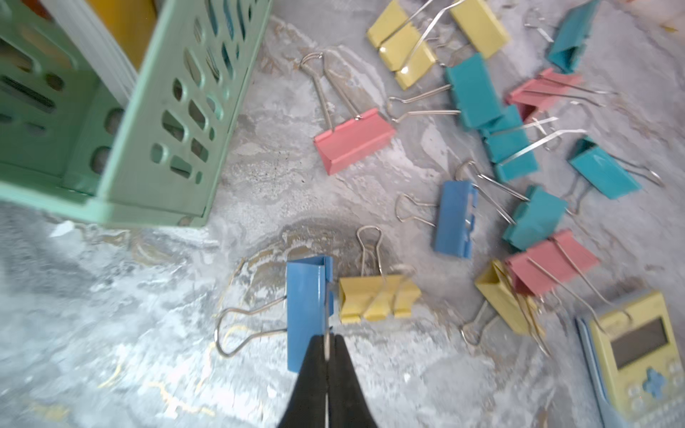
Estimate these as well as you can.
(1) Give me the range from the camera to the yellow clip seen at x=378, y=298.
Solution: 15.9 centimetres, roughly.
